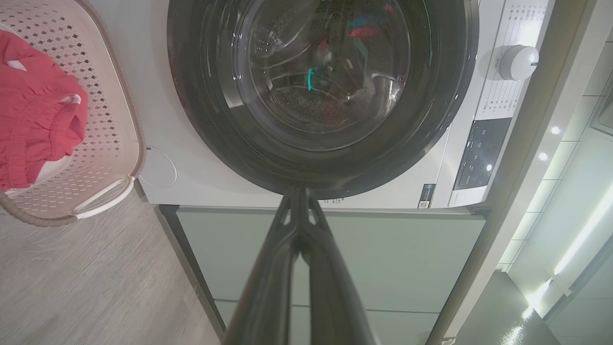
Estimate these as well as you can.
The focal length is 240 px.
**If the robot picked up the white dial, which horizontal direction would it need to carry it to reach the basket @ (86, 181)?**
Left.

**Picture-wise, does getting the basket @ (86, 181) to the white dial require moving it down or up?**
Up.

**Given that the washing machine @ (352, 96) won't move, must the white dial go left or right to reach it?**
Left.

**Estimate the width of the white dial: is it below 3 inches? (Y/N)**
Y.

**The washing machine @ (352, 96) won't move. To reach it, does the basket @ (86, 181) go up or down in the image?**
Up.

